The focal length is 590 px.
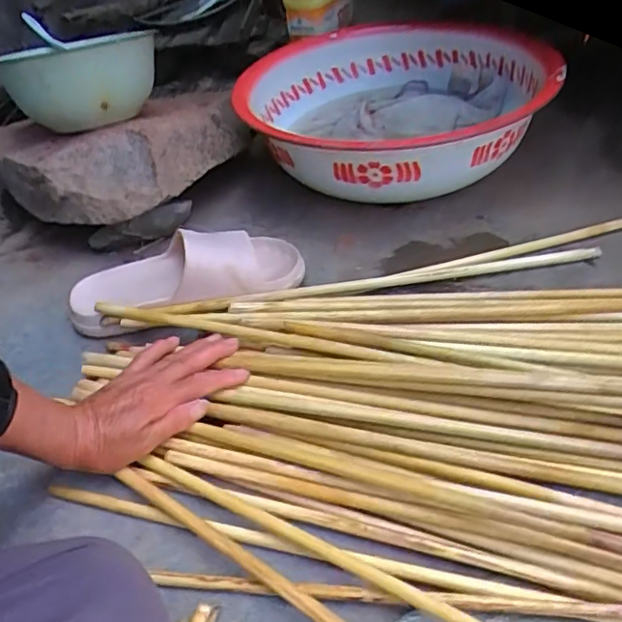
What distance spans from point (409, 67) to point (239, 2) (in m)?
0.518

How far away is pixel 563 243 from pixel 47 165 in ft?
1.924

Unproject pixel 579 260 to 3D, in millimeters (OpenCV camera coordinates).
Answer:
(279, -53, 611)

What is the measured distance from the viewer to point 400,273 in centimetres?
61.1

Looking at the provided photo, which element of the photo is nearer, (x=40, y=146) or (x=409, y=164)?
(x=409, y=164)

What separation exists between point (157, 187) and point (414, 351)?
35.1 centimetres

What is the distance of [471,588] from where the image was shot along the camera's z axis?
367 mm

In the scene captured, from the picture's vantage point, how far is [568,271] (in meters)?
0.604

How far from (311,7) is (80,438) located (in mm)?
717

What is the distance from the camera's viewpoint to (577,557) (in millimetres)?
369

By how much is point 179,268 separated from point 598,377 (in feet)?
1.355

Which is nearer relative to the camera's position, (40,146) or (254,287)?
(254,287)

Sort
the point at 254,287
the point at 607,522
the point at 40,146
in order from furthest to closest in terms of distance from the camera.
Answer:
the point at 40,146 → the point at 254,287 → the point at 607,522

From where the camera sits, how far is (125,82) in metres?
0.768

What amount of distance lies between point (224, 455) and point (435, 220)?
0.390m

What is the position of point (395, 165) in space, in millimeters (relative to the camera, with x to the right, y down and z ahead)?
(90, -155, 629)

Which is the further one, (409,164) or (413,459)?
(409,164)

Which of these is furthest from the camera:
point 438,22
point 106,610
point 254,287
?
point 438,22

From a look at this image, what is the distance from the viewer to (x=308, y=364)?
19.61 inches

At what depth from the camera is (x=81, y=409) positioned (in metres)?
0.459

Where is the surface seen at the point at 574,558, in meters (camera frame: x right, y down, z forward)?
(0.165, 0.155, 0.369)

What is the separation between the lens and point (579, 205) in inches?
26.25

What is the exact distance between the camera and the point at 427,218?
70.4cm
